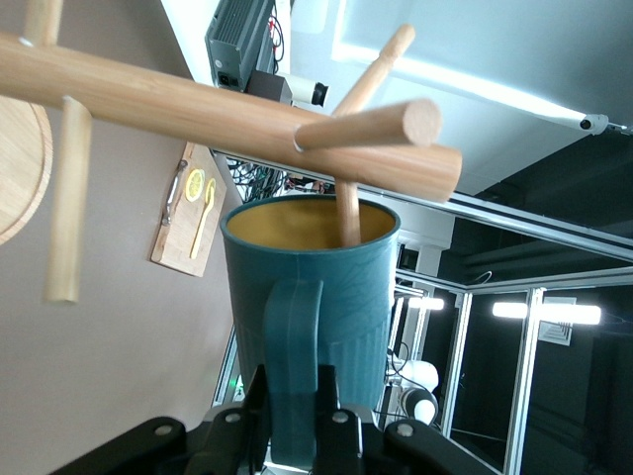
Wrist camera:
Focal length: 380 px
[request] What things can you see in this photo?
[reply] There is a blue mug, a wooden stand with pegs, a small board with a lemon slice shape and a spoon shape on it, part of a round wooden disc, black gripper fingers, and a metal frame with lights.
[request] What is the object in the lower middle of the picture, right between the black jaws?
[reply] It is a blue mug with a yellow inside, with its handle facing the camera.
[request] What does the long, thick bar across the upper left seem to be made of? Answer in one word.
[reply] Wood
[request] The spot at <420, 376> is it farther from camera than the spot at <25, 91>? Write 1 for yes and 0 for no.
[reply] 1
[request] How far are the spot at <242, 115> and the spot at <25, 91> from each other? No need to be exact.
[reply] 0.09 m
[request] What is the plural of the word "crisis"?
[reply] Crises
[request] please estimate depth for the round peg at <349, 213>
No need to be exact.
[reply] 0.17 m
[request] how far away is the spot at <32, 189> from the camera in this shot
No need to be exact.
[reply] 0.31 m
